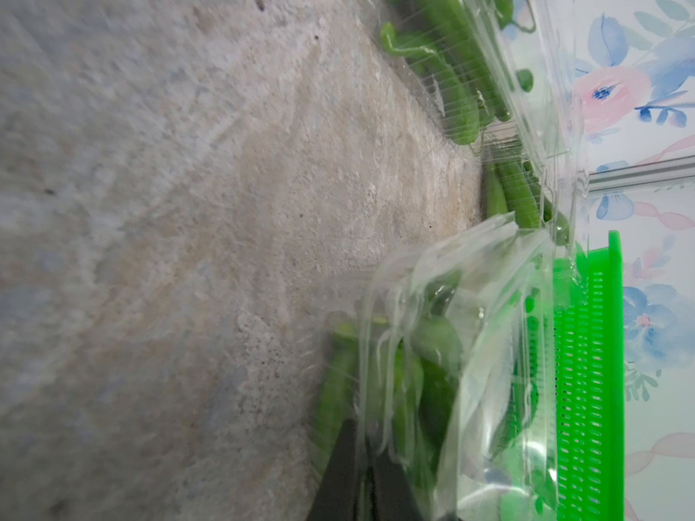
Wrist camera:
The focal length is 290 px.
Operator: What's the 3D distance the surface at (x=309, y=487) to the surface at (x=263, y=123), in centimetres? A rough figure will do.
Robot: 14 cm
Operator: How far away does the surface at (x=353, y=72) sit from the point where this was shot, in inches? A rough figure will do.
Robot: 6 in
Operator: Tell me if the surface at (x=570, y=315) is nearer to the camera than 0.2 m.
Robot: No
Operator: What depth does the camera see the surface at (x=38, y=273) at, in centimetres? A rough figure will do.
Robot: 7 cm
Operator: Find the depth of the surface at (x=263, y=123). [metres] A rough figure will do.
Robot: 0.11 m
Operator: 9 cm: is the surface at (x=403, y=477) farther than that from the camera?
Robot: No
